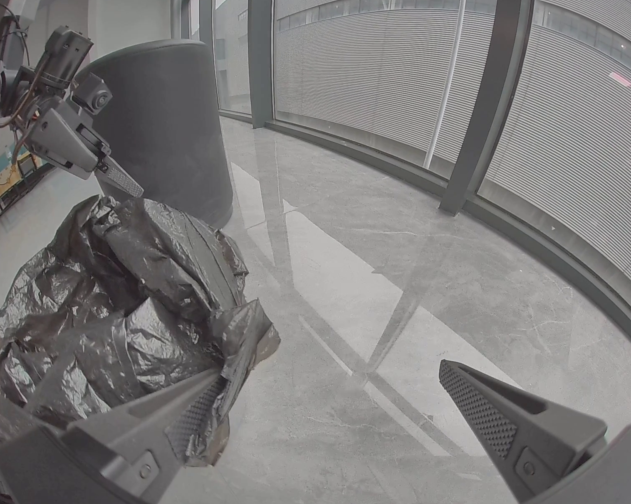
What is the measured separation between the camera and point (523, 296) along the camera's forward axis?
374mm

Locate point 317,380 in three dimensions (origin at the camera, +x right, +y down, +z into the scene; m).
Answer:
(0.001, 0.192, 0.291)

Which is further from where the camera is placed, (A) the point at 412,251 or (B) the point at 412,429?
(A) the point at 412,251

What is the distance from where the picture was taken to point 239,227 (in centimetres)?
56.9

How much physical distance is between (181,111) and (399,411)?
620 millimetres

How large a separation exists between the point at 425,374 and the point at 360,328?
134mm

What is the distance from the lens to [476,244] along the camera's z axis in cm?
51.4

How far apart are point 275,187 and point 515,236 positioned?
83.4 centimetres

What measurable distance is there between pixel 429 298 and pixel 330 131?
3.498ft

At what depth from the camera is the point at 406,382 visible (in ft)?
0.911

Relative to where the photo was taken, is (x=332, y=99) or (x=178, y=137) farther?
(x=332, y=99)

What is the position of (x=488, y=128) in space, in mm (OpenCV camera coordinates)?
(468, -347, 430)

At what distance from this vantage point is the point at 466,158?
0.521 meters

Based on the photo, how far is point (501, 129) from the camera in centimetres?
46.2

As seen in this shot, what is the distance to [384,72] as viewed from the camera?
691 mm

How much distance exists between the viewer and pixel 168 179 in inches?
14.71

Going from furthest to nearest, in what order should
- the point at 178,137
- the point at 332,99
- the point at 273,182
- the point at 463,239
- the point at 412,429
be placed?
the point at 332,99, the point at 273,182, the point at 463,239, the point at 178,137, the point at 412,429

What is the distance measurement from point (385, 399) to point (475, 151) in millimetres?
666

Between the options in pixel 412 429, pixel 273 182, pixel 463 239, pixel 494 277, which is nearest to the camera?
pixel 412 429

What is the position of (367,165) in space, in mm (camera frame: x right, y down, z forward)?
(234, -398, 920)

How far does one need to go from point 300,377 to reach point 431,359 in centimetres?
21.7

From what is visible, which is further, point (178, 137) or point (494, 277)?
point (494, 277)

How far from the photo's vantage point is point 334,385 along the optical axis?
0.284 meters
